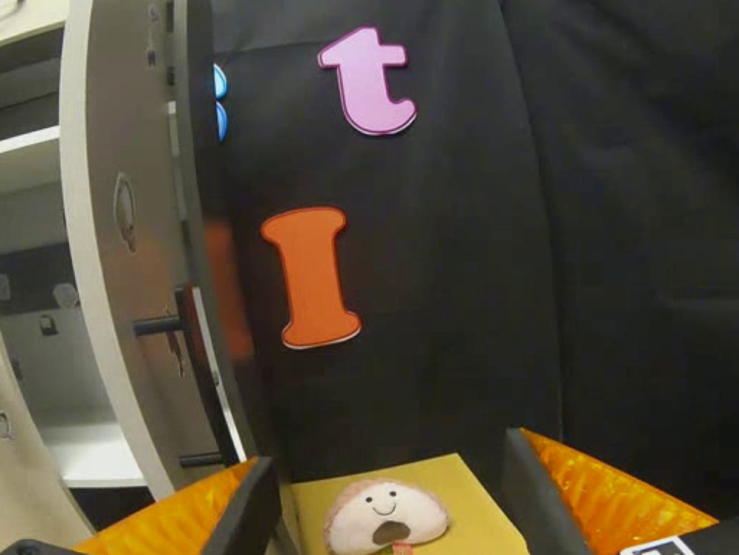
* **far object the surface at (25,417) vs the small pale plush toy at pixel (385,518):** the small pale plush toy at pixel (385,518)
* **far object the surface at (41,71) vs the surface at (473,531):** the surface at (473,531)
* **far object the surface at (725,479) vs the surface at (569,433):** the surface at (569,433)
* **the surface at (473,531) to the small pale plush toy at pixel (385,518) straight line:** 0.180 m
* **straight-line distance the surface at (725,479) to the surface at (244,258):** 1.130 m
* **distance from camera to the surface at (330,257):** 0.938 m
* **est. distance the surface at (25,417) to the surface at (569,433):** 1.151 m
